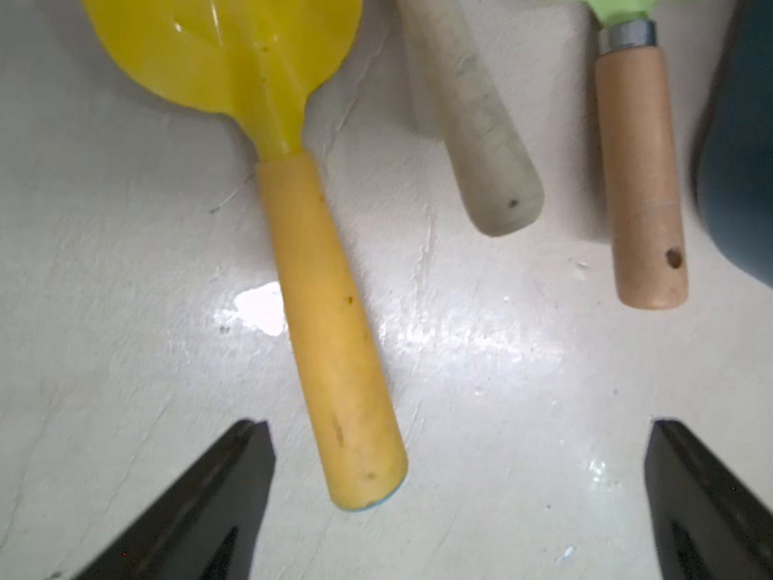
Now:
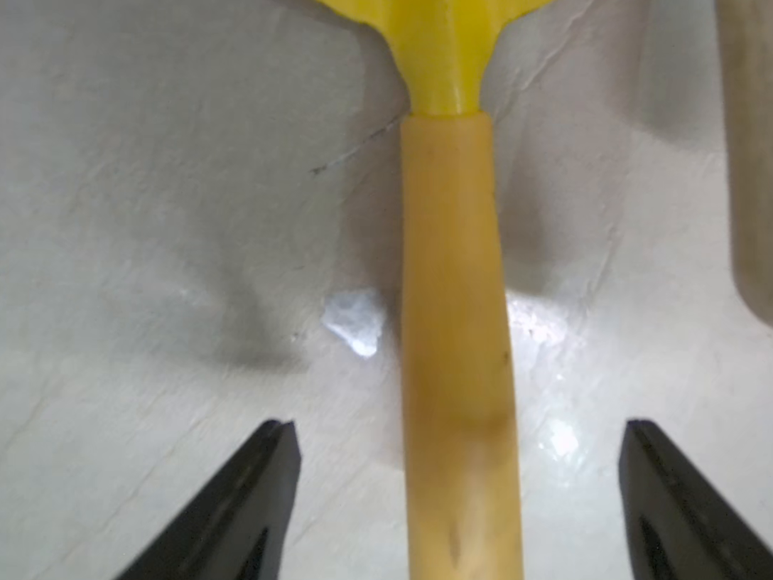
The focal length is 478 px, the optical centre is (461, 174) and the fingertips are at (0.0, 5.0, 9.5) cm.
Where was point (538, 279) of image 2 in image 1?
[385, 254]
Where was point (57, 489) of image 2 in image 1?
[69, 483]
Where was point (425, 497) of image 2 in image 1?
[314, 404]
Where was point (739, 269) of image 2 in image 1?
[463, 205]
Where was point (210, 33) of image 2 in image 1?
[125, 140]
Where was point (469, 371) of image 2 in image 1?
[323, 311]
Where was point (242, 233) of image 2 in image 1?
[170, 264]
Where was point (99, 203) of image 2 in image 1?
[70, 264]
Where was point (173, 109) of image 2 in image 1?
[109, 192]
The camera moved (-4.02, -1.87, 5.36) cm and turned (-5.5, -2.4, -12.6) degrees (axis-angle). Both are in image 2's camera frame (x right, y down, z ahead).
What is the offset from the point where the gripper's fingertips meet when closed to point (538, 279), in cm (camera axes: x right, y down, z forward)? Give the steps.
Same point in image 1: (385, 254)
Lens distortion: small
Without the rotation = (385, 254) rotated by (5.5, 2.4, 12.6) degrees = (396, 191)
Shift in x = 396 - 538 = -142 px
Pixels from centre = 396 - 461 = -65 px
Depth = (focal length · move right - pixels from centre · move ahead) / shift = (478 · (-4.02) - (-65) · 5.36) / (-142) = (-1921.56 - (-348.4)) / (-142) = -1573.16 / (-142) = 11.1 cm
Right of the camera = (x - centre x) · depth / focal length = (538 - 461) · 11.1 / 478 = 1.8 cm
Down from the camera = (y - centre y) · depth / focal length = (279 - 174) · 11.1 / 478 = 2.4 cm
From the fingertips = (right, down, depth) - fingertips = (1.8, 2.4, 11.1) - (0.0, 5.0, 9.5) = (1.8, -2.6, 1.6) cm
Between the fingers? no
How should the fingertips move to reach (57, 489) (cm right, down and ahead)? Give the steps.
Same point in image 1: (69, 483)
Lens distortion: small
Without the rotation = (69, 483) rotated by (5.5, 2.4, 12.6) degrees = (70, 331)
Shift in y = 331 - 489 = -158 px
Pixels from centre = 331 - 174 = 157 px
Depth = (focal length · move down - pixels from centre · move ahead) / shift = (478 · (-1.87) - 157 · 5.36) / (-158) = (-893.86 - 841.52) / (-158) = -1735.38 / (-158) = 11.0 cm
Right of the camera ≈ -9.3 cm
Down from the camera ≈ 6.8 cm
From the fingertips = (right, down, depth) - fingertips = (-9.3, 6.8, 11.0) - (0.0, 5.0, 9.5) = (-9.3, 1.8, 1.5) cm
Between the fingers? no
